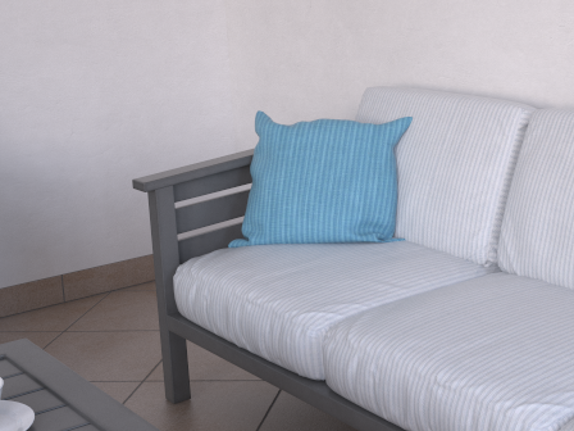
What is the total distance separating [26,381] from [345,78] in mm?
1811

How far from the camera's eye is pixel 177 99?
4090mm

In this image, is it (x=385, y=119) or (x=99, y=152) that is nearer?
(x=385, y=119)

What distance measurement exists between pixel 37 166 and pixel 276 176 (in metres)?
1.22

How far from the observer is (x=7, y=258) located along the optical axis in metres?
3.87

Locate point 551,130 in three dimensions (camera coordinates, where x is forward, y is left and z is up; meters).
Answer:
(2.54, -0.60, 0.19)

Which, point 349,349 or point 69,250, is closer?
point 349,349

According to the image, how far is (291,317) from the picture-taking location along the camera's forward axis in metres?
2.50

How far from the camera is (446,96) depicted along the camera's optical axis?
2874 millimetres

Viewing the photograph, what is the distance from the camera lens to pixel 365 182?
289 cm

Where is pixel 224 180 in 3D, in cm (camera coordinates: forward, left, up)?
(307, 16, 9)

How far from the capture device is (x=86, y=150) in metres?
3.95

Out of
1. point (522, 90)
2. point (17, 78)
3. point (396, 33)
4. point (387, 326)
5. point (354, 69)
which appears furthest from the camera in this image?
point (17, 78)

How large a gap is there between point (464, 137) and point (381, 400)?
81 cm

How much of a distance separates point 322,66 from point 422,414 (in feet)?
5.82

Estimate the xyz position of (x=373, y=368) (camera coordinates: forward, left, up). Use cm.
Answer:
(223, -17, -30)

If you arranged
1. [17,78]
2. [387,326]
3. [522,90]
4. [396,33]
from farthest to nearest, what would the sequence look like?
[17,78], [396,33], [522,90], [387,326]

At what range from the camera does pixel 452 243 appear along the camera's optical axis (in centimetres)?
274

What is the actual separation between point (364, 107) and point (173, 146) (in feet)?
3.76

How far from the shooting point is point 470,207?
2702 mm

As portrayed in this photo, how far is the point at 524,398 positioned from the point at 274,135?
1243 mm

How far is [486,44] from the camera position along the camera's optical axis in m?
2.97
